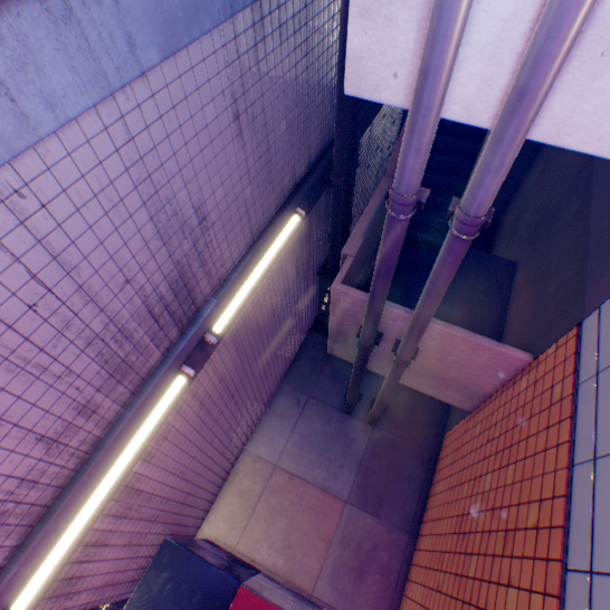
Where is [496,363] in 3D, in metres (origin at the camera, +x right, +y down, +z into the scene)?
(2.51, 0.77, 4.57)

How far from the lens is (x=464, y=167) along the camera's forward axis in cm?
677

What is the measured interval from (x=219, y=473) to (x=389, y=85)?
6.27m

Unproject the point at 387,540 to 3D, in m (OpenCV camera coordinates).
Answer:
(1.47, 4.16, 6.27)

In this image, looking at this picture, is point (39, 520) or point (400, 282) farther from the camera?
point (400, 282)

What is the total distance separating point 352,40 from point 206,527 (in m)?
7.37

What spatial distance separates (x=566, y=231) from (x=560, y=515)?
3669mm

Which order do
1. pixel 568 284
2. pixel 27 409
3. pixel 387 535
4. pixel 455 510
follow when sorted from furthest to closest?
1. pixel 387 535
2. pixel 455 510
3. pixel 568 284
4. pixel 27 409

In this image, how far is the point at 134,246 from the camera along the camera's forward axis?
8.67ft

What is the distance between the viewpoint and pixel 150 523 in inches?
179

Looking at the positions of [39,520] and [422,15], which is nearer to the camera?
[422,15]

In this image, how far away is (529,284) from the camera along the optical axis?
213 inches

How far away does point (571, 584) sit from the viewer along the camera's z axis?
7.40 feet

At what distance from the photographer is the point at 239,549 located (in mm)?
6290

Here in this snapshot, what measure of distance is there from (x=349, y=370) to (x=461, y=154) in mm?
5032

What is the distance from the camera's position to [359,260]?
5682 millimetres

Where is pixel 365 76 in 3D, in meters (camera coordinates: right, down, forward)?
(0.46, -1.69, 2.62)

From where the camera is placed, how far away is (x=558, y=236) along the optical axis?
4.95m

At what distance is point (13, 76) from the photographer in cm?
163

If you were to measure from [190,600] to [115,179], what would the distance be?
15.5 feet

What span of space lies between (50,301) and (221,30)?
2221 millimetres

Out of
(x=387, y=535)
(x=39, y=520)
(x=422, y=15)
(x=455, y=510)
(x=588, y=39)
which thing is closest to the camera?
(x=588, y=39)

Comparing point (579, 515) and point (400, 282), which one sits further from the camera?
point (400, 282)
